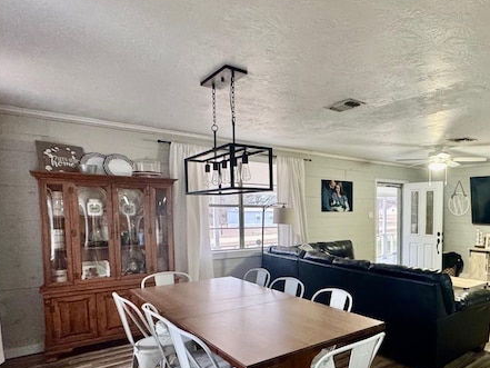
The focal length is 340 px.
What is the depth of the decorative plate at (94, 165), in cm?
379.7
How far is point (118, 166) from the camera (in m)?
3.889
